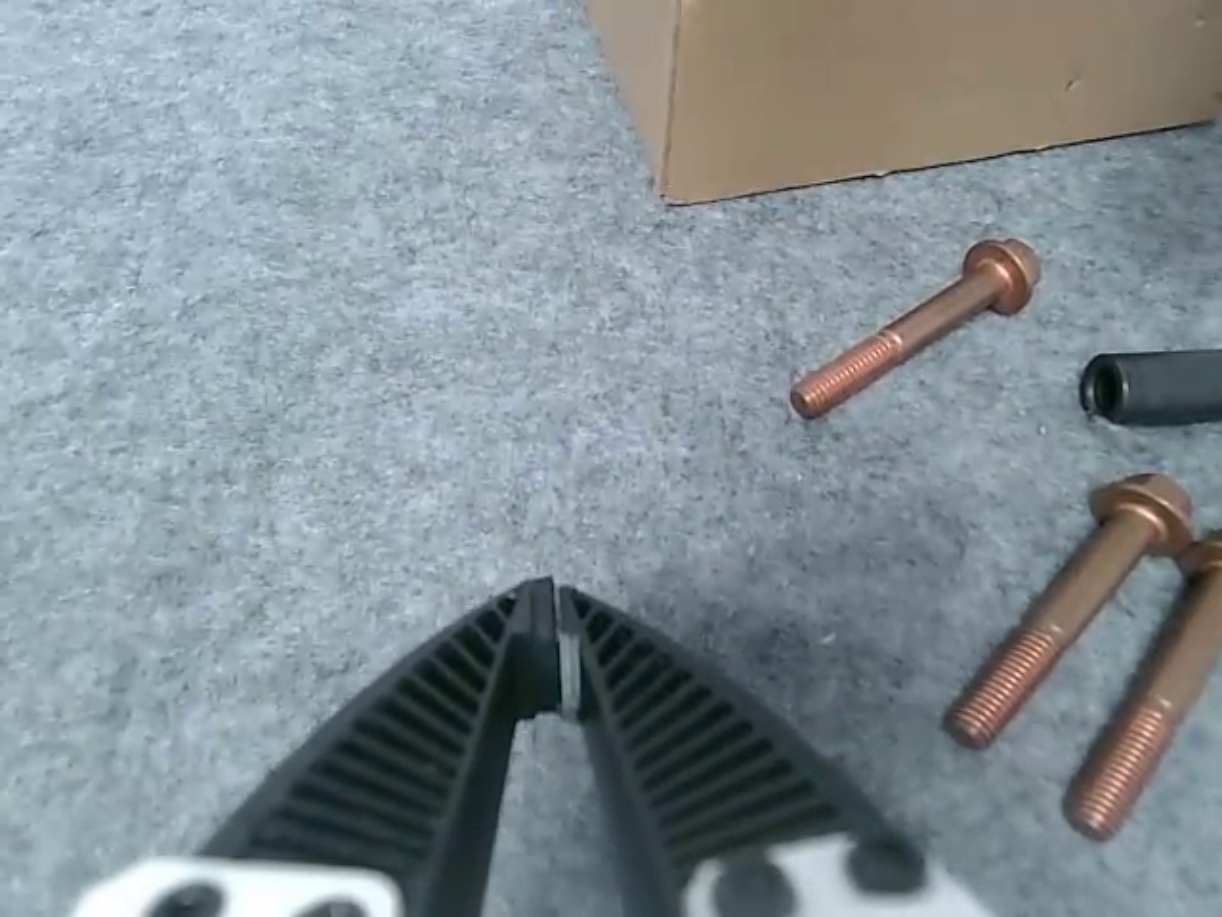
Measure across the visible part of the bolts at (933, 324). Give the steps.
True size ≈ 7.3 cm
Opposite edges: (812, 417), (1031, 251)
Apparent size = sqrt((1031 - 812)^2 + (417 - 251)^2) = 275 px
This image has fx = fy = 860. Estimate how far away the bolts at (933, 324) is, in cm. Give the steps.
Depth = focal length * true size / apparent size = 860 * 7.3 / 275 = 22.8 cm
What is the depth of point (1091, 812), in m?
0.162
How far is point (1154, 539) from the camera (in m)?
0.188
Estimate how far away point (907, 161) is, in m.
0.254
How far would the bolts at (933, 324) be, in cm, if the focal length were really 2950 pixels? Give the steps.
Depth = focal length * true size / apparent size = 2950 * 7.3 / 275 = 78.3 cm
